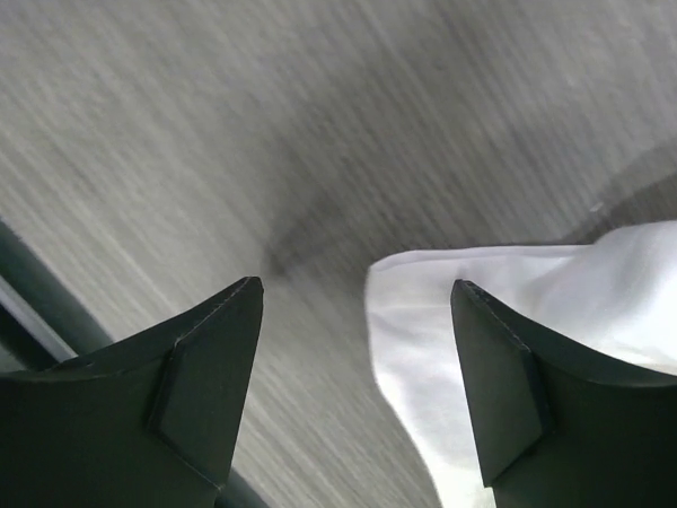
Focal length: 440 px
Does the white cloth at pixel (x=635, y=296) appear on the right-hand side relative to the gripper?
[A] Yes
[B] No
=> A
